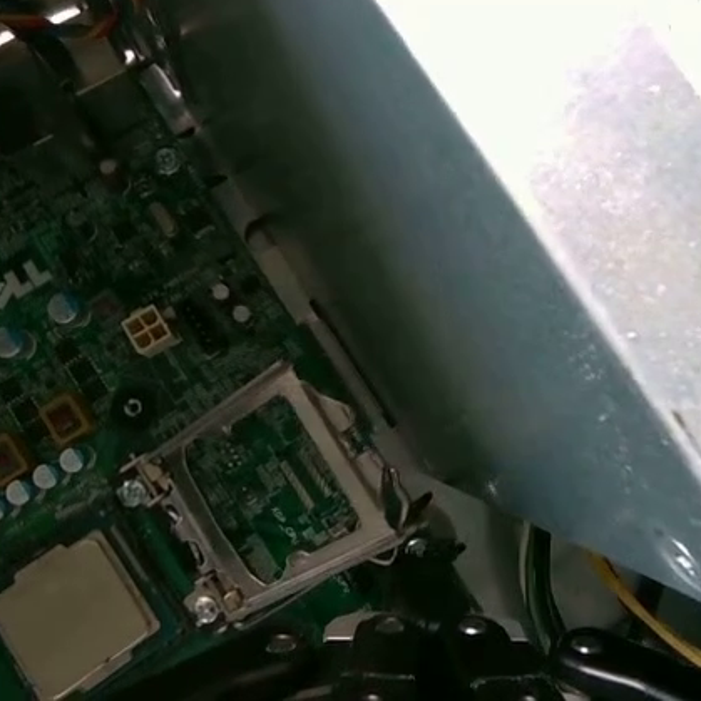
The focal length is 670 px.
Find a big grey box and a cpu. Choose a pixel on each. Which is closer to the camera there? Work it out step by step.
Big grey box: at (594, 233), depth ≈ 5.2 cm
Cpu: at (67, 616), depth ≈ 16.5 cm
Comparison: 5.2 < 16.5
Closer to the camera: big grey box
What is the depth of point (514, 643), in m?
0.11
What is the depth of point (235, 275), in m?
0.19
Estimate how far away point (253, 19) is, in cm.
8.8
